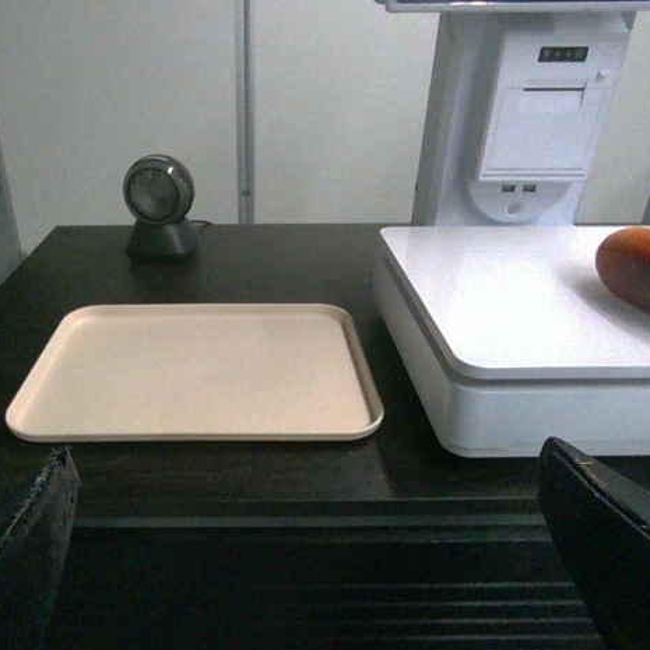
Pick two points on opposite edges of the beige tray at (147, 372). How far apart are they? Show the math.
True span ≈ 29.9 cm
Endpoints: (29, 373), (368, 371)
Span in pixels = √((368 − 29)² + (373 − 371)²) = 339 px
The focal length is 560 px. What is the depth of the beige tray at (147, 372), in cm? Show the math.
Depth = focal length × true span ÷ span in pixels = 560 × 29.9 ÷ 339 = 49.4 cm
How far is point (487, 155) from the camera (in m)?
0.60
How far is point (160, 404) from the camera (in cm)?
47.0
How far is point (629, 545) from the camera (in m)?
0.08
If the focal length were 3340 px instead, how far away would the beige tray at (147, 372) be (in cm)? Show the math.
Depth = focal length × true span ÷ span in pixels = 3340 × 29.9 ÷ 339 = 294.6 cm
